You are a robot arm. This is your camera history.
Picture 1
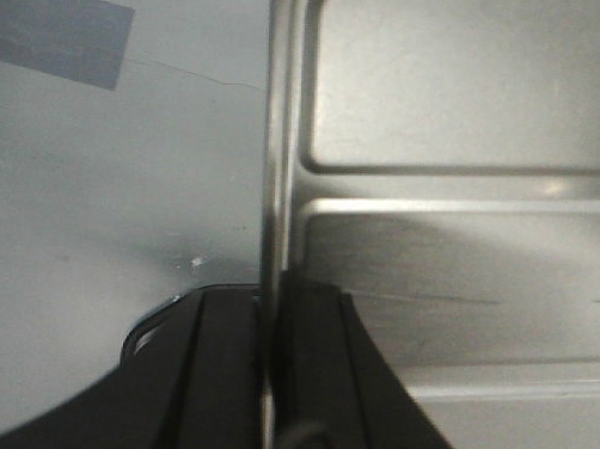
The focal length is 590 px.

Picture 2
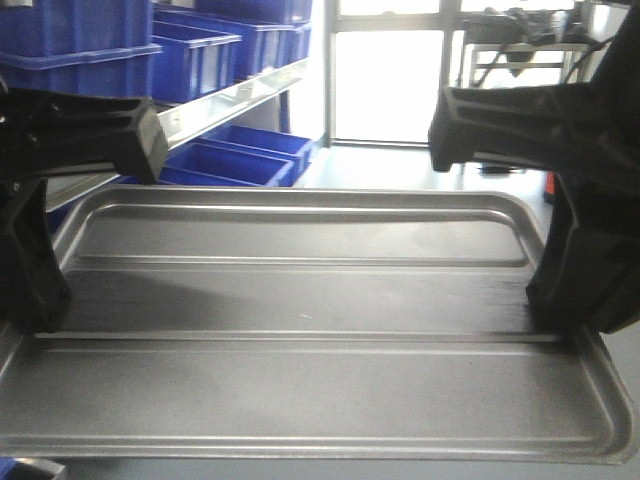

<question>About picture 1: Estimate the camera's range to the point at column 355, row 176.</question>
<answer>about 13.0 cm</answer>
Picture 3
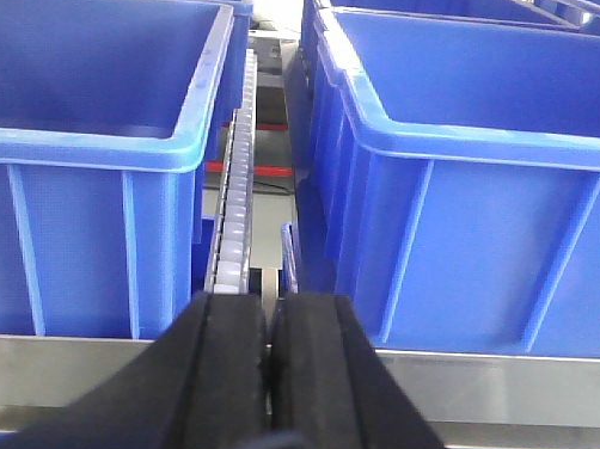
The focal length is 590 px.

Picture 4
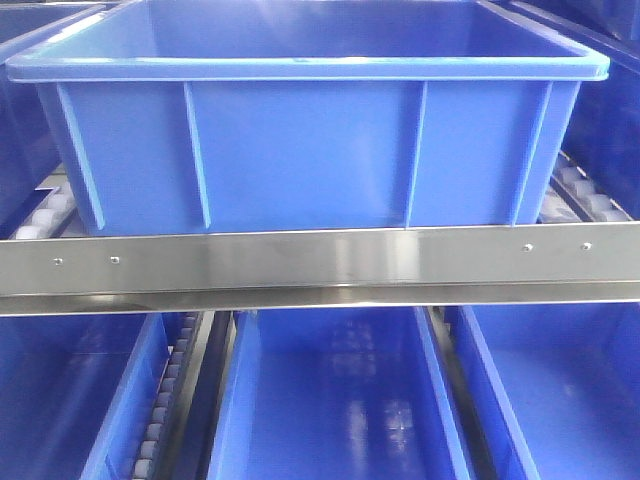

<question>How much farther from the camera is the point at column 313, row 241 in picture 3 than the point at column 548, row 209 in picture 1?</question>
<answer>39.6 cm</answer>
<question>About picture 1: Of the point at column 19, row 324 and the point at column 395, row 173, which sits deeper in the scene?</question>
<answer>the point at column 19, row 324</answer>
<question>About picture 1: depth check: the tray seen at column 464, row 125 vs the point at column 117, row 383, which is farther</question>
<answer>the tray seen at column 464, row 125</answer>
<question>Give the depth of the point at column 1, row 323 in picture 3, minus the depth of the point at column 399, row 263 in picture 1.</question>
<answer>25.3 cm</answer>
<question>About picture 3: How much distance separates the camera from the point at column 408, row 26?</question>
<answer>about 63.4 cm</answer>
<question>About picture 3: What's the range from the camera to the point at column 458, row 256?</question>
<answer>about 40.0 cm</answer>
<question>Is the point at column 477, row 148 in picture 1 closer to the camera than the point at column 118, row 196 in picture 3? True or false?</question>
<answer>true</answer>
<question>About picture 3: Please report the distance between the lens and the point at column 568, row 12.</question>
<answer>about 114.2 cm</answer>
